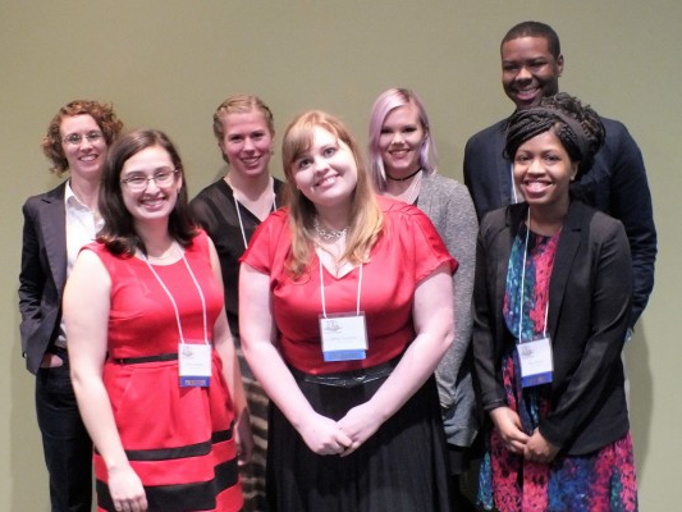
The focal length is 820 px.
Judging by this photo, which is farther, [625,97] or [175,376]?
[625,97]

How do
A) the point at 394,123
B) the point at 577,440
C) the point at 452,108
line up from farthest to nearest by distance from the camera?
the point at 452,108
the point at 394,123
the point at 577,440

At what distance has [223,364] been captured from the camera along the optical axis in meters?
2.27

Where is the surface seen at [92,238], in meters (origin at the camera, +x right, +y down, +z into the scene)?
(-0.83, -0.06, 2.72)

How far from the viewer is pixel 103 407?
6.66 feet

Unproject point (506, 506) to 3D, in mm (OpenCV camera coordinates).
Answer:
(435, 659, 2145)

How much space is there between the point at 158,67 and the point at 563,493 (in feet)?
6.94

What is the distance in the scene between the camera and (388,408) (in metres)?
2.03

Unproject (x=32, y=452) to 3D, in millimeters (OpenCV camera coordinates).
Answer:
(-1273, 811, 3386)

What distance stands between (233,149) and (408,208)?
0.77 m

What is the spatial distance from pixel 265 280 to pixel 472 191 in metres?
0.87

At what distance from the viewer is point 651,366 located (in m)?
3.11

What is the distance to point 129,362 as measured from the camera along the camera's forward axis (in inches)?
81.9

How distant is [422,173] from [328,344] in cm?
79

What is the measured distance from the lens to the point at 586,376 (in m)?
2.01

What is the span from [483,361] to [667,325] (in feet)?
4.09

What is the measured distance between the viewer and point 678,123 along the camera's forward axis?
117 inches

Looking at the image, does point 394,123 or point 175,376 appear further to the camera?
point 394,123

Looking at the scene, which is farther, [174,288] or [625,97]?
[625,97]

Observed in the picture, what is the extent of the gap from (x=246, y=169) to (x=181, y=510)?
3.71 ft

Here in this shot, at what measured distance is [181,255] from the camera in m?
2.19

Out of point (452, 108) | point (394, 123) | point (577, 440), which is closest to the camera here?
point (577, 440)

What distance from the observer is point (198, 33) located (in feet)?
10.2
